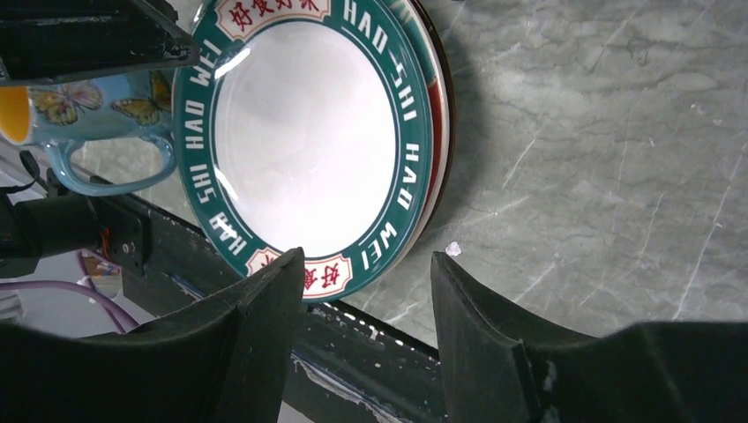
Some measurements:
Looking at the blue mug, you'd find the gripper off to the right in this shot.
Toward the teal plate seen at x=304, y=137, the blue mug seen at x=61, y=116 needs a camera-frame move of 15cm right, 1cm down and 1cm forward.
